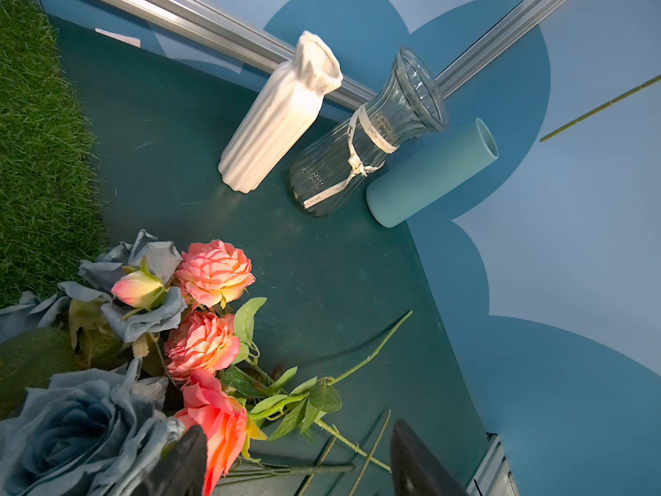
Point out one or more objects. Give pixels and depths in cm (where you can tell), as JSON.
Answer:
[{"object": "white ribbed vase", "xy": [281, 116], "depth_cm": 27.7}, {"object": "teal vase", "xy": [431, 172], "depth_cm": 50.2}, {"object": "clear glass vase", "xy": [371, 142]}]

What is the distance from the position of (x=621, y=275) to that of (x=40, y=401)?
747 millimetres

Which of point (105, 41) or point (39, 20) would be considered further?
point (105, 41)

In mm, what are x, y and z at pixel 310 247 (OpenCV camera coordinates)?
(-34, 1, 423)

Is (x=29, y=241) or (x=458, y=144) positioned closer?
(x=29, y=241)

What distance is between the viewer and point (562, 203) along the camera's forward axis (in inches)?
22.20

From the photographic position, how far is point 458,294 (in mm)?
670

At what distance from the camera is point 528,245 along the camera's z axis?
596 mm

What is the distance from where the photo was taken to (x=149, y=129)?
0.30m

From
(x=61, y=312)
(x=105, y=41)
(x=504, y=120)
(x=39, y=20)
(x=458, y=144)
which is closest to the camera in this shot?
(x=61, y=312)

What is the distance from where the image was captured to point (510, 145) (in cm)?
60.3

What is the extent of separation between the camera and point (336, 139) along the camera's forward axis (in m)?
0.37

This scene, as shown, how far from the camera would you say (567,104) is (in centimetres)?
55.3

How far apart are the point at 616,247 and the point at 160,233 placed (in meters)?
0.70

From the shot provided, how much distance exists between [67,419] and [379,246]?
504 millimetres

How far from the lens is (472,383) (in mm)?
665

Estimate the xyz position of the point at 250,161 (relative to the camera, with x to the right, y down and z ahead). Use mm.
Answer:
(-95, -93, 322)

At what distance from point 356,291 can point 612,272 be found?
1.445ft
